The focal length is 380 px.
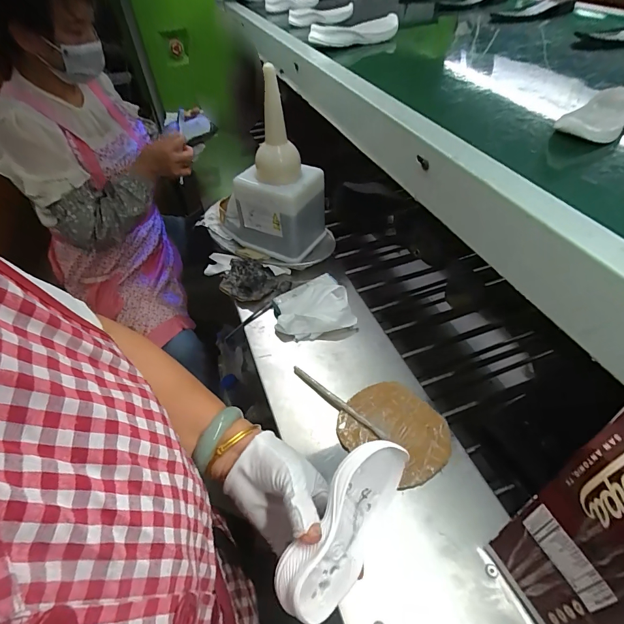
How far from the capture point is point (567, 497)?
34.0 centimetres

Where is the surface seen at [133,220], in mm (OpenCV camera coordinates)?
(-440, -226, 930)

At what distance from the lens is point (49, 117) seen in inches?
34.50

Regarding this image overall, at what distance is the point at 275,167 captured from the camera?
0.766 m

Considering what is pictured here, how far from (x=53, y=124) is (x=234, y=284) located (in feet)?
1.865

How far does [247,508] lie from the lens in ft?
1.092

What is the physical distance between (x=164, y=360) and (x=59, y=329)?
0.167 meters

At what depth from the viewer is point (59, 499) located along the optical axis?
0.189m

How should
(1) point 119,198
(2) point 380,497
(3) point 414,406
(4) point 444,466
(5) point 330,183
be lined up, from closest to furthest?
(2) point 380,497
(4) point 444,466
(3) point 414,406
(1) point 119,198
(5) point 330,183

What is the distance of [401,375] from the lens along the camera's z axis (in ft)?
2.056

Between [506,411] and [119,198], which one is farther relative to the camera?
[119,198]

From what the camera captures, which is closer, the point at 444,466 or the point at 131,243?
the point at 444,466

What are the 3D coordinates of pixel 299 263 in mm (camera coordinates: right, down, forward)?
(-28, -106, 820)

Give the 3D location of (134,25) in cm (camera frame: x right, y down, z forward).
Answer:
(-55.8, -89.8, 118.4)

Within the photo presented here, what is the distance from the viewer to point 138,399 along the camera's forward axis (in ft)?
0.851

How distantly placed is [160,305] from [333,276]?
23.24 inches

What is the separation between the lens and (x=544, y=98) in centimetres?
180.1

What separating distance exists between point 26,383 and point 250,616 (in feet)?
1.145

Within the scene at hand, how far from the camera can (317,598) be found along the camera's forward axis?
29.5 cm

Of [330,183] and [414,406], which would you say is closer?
[414,406]

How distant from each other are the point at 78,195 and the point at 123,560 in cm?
89.4

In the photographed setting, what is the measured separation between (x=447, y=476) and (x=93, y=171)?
0.974m

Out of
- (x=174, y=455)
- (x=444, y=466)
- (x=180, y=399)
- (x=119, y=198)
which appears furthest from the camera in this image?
(x=119, y=198)
